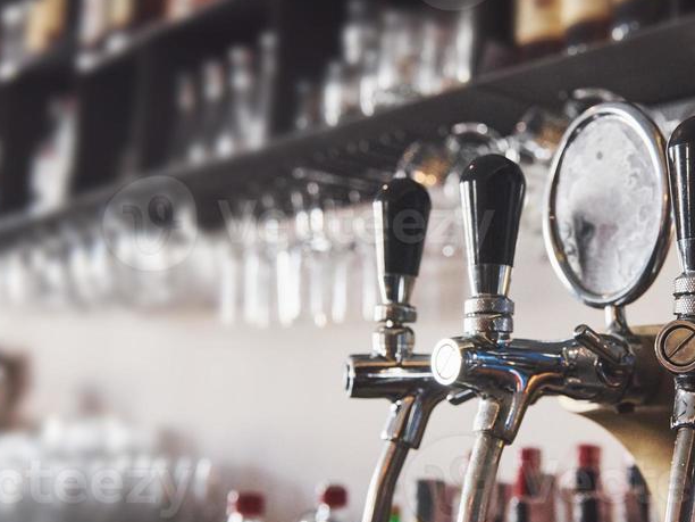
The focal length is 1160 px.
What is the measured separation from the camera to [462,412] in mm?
1697

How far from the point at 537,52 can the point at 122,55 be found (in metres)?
1.21

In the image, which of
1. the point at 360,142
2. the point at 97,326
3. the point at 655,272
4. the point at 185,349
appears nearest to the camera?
the point at 655,272

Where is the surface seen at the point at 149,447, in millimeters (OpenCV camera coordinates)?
(-390, 374, 2427)

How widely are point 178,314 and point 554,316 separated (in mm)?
1145

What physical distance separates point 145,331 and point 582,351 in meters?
2.06

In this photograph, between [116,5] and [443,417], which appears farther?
[116,5]

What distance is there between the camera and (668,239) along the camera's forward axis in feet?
2.38

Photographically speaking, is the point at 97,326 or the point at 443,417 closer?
the point at 443,417

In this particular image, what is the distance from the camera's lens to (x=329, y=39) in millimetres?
2043

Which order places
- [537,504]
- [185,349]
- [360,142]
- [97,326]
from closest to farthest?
[537,504]
[360,142]
[185,349]
[97,326]

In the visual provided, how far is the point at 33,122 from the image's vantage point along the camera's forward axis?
3070 millimetres

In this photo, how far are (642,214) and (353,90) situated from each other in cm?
110

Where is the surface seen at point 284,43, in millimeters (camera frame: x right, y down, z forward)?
(-102, -363, 1986)

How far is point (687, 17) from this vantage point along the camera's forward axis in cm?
116

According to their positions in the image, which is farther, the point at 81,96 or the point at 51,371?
the point at 51,371

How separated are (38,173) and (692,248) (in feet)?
7.90

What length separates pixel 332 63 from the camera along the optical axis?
1952 mm

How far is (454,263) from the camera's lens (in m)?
1.57

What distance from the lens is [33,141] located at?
307 centimetres

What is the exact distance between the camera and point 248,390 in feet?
7.34

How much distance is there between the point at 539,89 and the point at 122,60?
1.38 m

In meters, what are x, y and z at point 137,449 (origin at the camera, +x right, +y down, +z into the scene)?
(-0.41, 0.37, 2.40)
